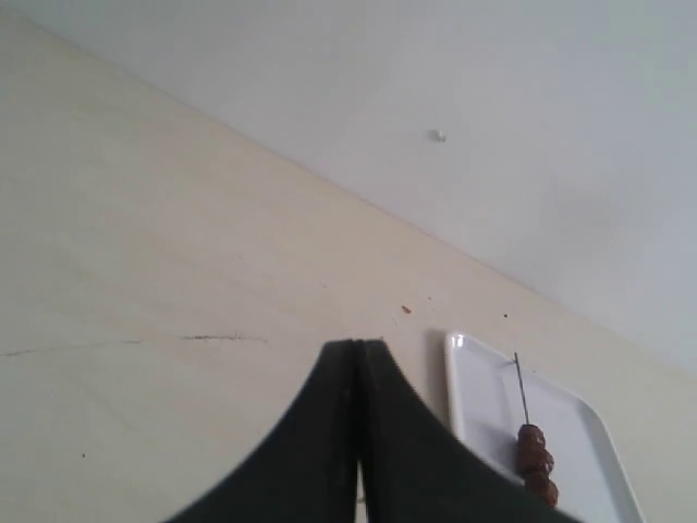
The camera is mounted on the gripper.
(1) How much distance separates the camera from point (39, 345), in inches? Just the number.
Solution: 11.9
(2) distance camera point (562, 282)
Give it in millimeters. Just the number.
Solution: 758
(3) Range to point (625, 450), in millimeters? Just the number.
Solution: 551
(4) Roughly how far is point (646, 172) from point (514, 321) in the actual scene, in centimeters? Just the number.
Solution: 24.4
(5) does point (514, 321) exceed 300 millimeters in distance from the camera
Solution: Yes.
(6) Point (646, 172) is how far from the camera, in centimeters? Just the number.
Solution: 66.4
